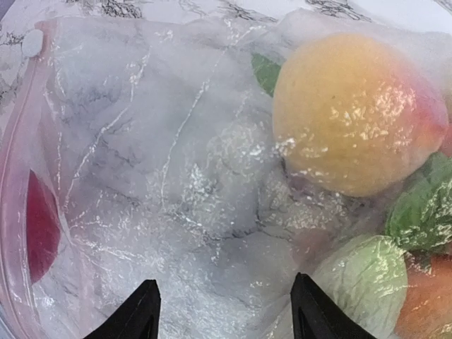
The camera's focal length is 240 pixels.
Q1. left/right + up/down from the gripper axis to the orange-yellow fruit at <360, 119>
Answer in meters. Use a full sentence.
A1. Aligning the claw with the orange-yellow fruit at <360, 119> in the tool frame takes 0.047 m to the right and 0.069 m up.

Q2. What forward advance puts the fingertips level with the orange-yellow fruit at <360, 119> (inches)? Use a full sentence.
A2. Moving straight along its axis, the tool tip reaches the level of the orange-yellow fruit at <360, 119> after 0.5 in.

